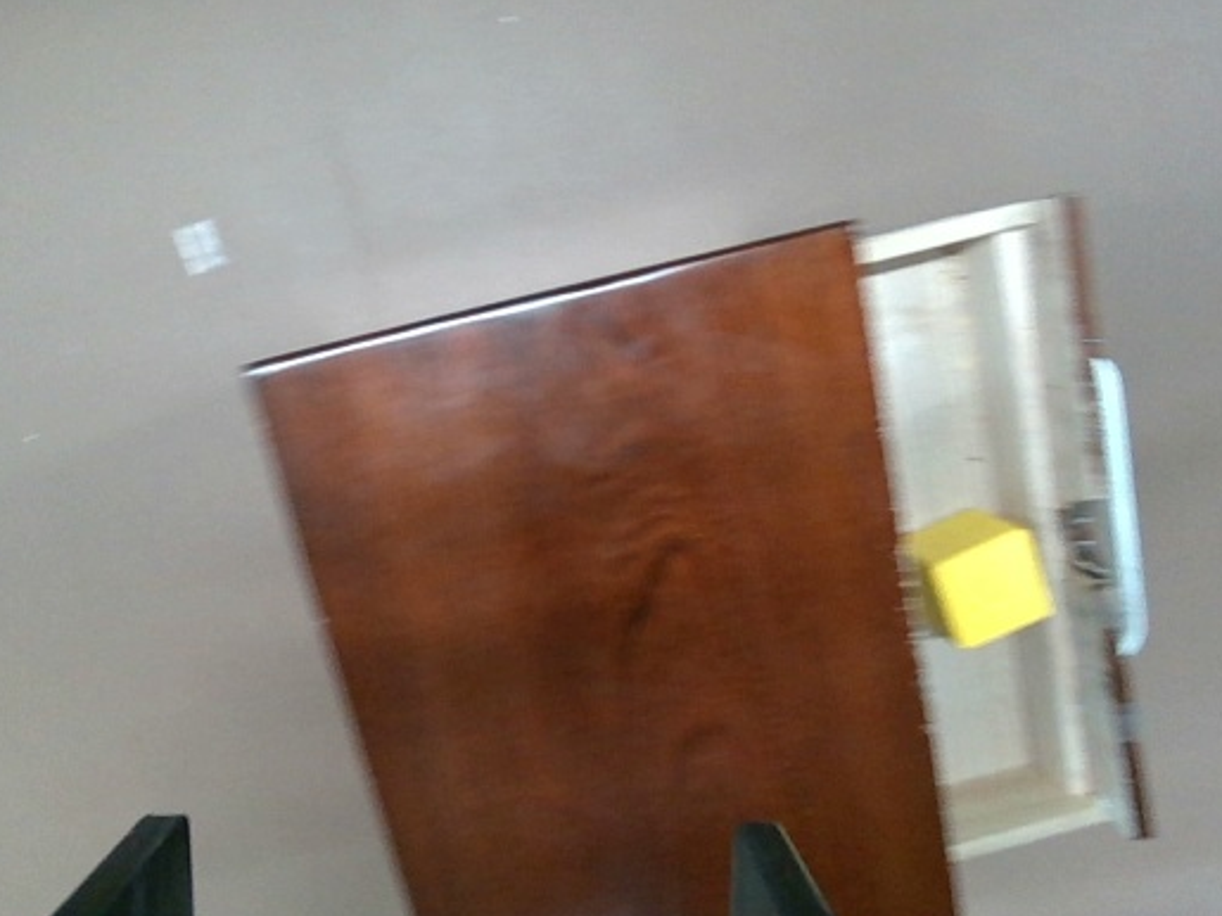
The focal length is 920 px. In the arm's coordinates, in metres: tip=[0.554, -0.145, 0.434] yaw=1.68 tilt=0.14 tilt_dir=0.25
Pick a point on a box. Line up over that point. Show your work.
Box: pixel (611, 630)
Spot straight below the gripper: (486, 519)
Error right in the image: about 0.053 m
Error up in the image: about -0.051 m
Image right, in the arm's axes = (cos(yaw), sin(yaw)) = (cos(1.68), sin(1.68)) = (-0.109, 0.994)
Image up, in the arm's axes = (-sin(yaw), cos(yaw)) = (-0.994, -0.109)
Move = error right * image right + error up * image up = 0.053 * (-0.109, 0.994) + (-0.051) * (-0.994, -0.109) = (0.045, 0.058) m
New position = tip + move = (0.554, -0.145) + (0.045, 0.058) = (0.599, -0.087) m
Distance to move = sqrt(0.045^2 + 0.058^2) = 0.073 m
Lined up to begin with (within 0.02 m)? 0.073 >= 0.02, so no
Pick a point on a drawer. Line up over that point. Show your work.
Drawer: pixel (990, 342)
Spot straight below the gripper: (486, 519)
Error right in the image: about 0.256 m
Error up in the image: about 0.065 m
Image right, in the arm's axes = (cos(yaw), sin(yaw)) = (cos(1.68), sin(1.68)) = (-0.109, 0.994)
Image up, in the arm's axes = (-sin(yaw), cos(yaw)) = (-0.994, -0.109)
Move = error right * image right + error up * image up = 0.256 * (-0.109, 0.994) + 0.065 * (-0.994, -0.109) = (-0.093, 0.247) m
New position = tip + move = (0.554, -0.145) + (-0.093, 0.247) = (0.461, 0.102) m
Distance to move = sqrt((-0.093)^2 + 0.247^2) = 0.264 m
Lined up to begin with (within 0.02 m)? 0.264 >= 0.02, so no
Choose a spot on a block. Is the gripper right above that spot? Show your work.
Block: pixel (981, 575)
Spot straight below the gripper: (486, 519)
Error right in the image: about 0.245 m
Error up in the image: about -0.048 m
Image right, in the arm's axes = (cos(yaw), sin(yaw)) = (cos(1.68), sin(1.68)) = (-0.109, 0.994)
Image up, in the arm's axes = (-sin(yaw), cos(yaw)) = (-0.994, -0.109)
Move = error right * image right + error up * image up = 0.245 * (-0.109, 0.994) + (-0.048) * (-0.994, -0.109) = (0.021, 0.249) m
New position = tip + move = (0.554, -0.145) + (0.021, 0.249) = (0.575, 0.104) m
Distance to move = sqrt(0.021^2 + 0.249^2) = 0.250 m
Lined up (within 0.02 m)? 0.250 >= 0.02, so no
